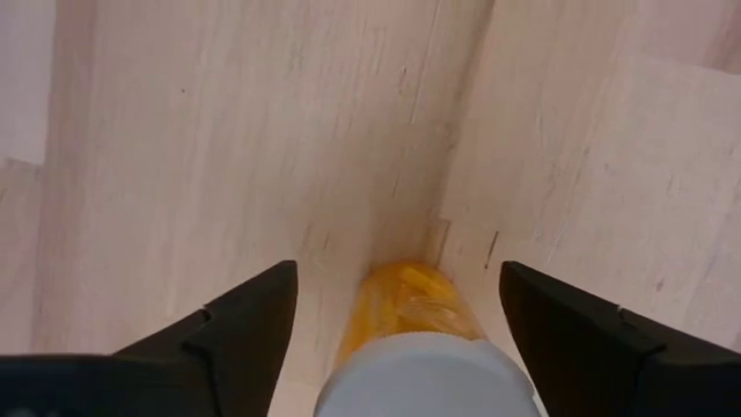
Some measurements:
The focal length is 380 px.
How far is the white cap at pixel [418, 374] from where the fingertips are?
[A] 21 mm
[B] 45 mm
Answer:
B
